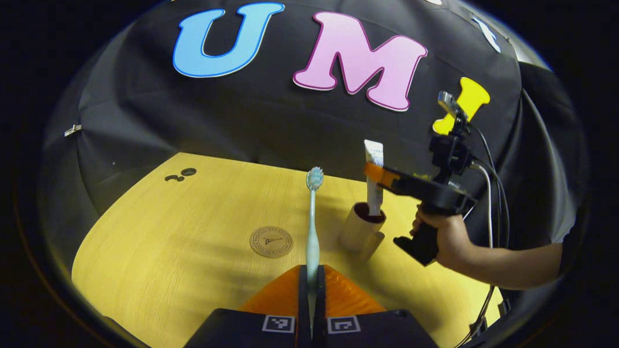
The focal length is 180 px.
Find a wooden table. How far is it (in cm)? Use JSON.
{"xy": [176, 246], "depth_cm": 27.2}
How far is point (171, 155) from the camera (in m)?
0.533
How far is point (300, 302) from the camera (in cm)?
8.0
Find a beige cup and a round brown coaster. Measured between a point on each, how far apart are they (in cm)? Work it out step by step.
Beige cup: at (358, 232), depth ≈ 34.8 cm
Round brown coaster: at (271, 241), depth ≈ 35.9 cm
Offset across the image ≈ 17.7 cm
Depth offset = 35.9 − 34.8 = 1.1 cm
Straight-line distance = √(offset across the image² + depth offset²) = √(17.7² + 1.1²) = 17.7 cm
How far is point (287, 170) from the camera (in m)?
0.650
